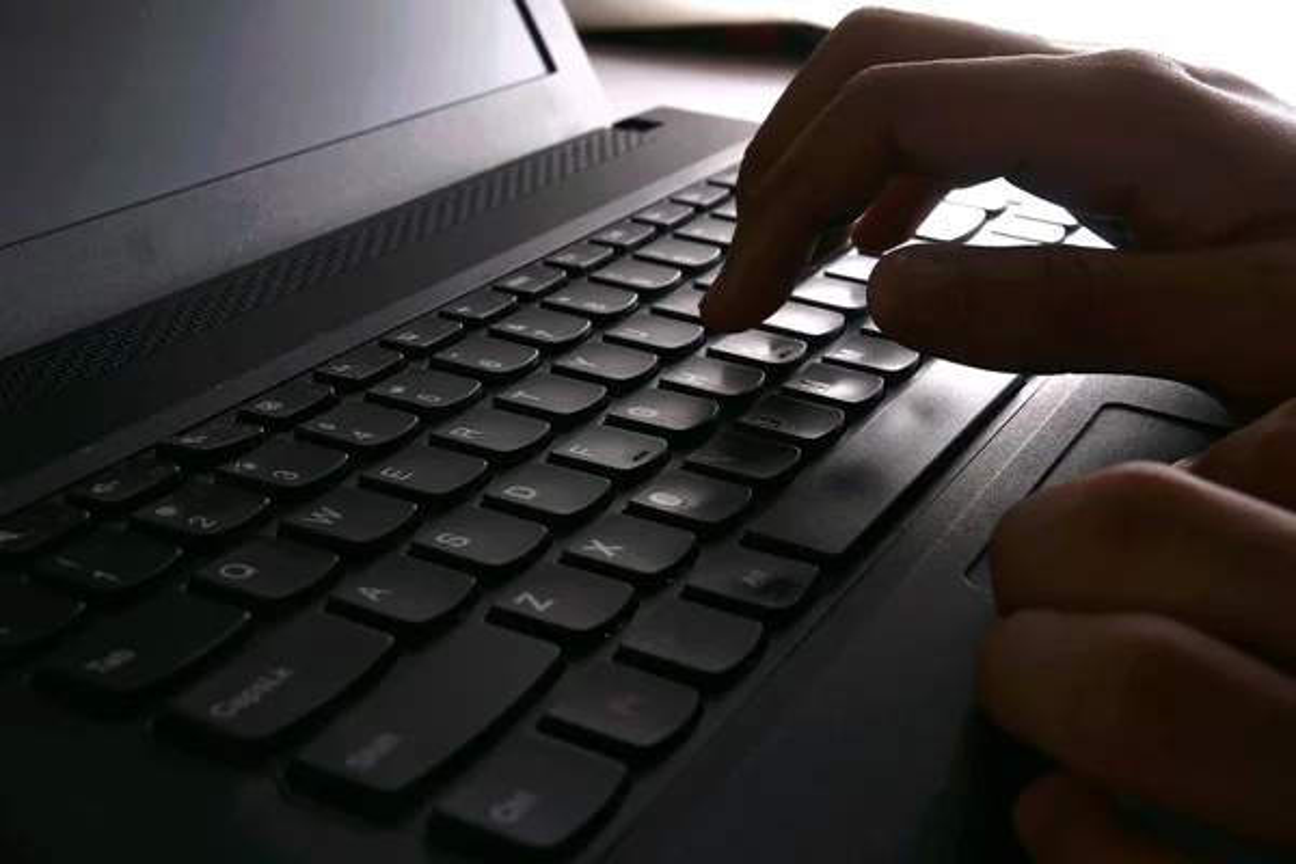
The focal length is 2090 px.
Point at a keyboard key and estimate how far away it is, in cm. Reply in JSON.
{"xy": [880, 465], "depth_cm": 30.3}
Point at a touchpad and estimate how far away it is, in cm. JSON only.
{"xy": [1115, 450], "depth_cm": 31.5}
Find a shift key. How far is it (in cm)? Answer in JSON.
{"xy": [430, 713], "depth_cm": 24.3}
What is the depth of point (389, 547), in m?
0.275
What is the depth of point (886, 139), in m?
0.327
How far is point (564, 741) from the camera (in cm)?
24.1
